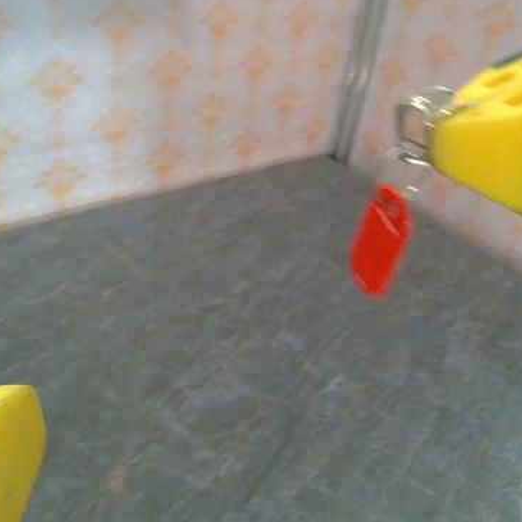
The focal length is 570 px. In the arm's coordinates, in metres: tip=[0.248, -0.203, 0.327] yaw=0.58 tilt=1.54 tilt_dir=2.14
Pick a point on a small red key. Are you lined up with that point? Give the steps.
Small red key: pixel (379, 238)
Where the gripper would land if lowered vertically: below the image
Offset right in the image: about 0.030 m
Offset up in the image: about 0.104 m
Image right, in the arm's axes = (cos(yaw), sin(yaw)) = (cos(0.58), sin(0.58)) = (0.836, 0.548)
Image up, in the arm's axes = (-sin(yaw), cos(yaw)) = (-0.548, 0.836)
Move = offset right * image right + offset up * image up = 0.030 * (0.836, 0.548) + 0.104 * (-0.548, 0.836) = (-0.032, 0.103) m
Target = tip + move = (0.248, -0.203) + (-0.032, 0.103) = (0.216, -0.100) m
Distance to move = sqrt((-0.032)^2 + 0.103^2) = 0.108 m
Lined up (within 0.02 m)? 0.108 >= 0.02, so no
